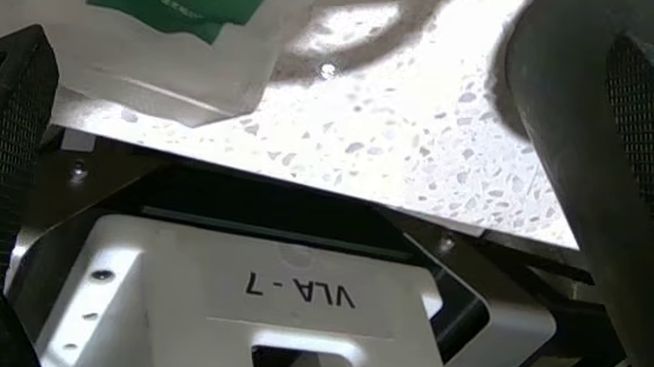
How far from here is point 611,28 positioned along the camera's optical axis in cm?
17.0

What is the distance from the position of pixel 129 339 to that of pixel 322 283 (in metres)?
0.102

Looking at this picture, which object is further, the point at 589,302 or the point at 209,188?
the point at 589,302

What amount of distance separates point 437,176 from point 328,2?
8.0 cm

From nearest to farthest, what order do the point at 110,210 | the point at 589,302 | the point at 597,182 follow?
the point at 597,182, the point at 110,210, the point at 589,302

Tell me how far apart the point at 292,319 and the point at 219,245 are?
0.166 ft

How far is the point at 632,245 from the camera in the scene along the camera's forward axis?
0.505 feet

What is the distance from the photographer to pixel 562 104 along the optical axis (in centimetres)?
17.6

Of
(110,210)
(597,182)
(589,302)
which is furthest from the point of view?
(589,302)

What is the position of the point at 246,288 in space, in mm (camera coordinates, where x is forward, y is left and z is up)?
(373, 39, -50)

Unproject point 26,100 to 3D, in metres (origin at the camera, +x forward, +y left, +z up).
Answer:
(0.110, 0.045, 0.012)

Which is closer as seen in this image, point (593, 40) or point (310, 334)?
point (593, 40)

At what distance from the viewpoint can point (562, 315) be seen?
0.495 m

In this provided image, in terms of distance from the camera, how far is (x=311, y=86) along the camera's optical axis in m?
0.200

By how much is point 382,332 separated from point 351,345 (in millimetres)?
22

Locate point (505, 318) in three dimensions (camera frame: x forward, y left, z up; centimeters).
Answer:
(46.9, -10.4, -7.8)

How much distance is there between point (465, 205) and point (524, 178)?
0.80 inches

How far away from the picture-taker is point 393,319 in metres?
0.412

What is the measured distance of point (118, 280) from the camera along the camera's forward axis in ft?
1.207

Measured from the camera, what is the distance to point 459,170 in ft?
0.787

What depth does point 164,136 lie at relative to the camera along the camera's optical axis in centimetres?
20.3

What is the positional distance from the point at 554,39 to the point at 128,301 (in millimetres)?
247
